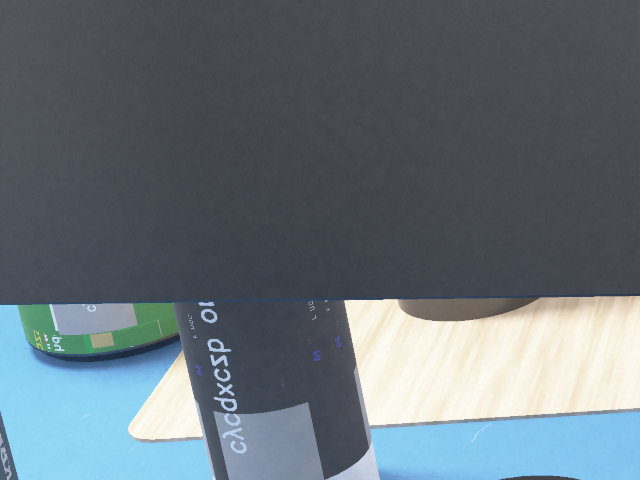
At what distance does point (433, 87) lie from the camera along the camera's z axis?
43.1 centimetres

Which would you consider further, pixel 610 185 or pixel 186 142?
pixel 186 142

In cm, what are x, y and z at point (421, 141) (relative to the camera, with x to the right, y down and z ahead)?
(2.2, -2.1, 43.7)

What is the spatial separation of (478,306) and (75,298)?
226mm

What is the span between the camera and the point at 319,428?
56.2 cm

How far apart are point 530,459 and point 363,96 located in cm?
18.3

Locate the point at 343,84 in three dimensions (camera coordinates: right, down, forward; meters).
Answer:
(0.005, -0.033, 0.439)

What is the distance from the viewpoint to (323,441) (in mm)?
563

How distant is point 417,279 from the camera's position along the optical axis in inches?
17.73

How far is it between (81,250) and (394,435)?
0.545 feet

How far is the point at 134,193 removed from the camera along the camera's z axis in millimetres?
472

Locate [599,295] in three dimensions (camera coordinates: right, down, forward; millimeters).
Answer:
(59, 12, 435)

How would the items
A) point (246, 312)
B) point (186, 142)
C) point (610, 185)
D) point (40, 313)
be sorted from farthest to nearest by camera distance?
point (40, 313)
point (246, 312)
point (186, 142)
point (610, 185)

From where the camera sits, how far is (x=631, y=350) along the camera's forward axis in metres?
0.641

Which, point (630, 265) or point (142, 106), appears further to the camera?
point (142, 106)

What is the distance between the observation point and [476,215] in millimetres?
438

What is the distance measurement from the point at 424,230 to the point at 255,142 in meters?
0.043

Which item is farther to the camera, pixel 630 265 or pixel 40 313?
pixel 40 313

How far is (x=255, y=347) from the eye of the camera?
550 millimetres

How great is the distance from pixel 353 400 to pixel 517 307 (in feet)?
0.440

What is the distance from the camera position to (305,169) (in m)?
0.451

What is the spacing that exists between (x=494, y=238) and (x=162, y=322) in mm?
289

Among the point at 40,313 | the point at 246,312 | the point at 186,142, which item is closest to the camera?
the point at 186,142
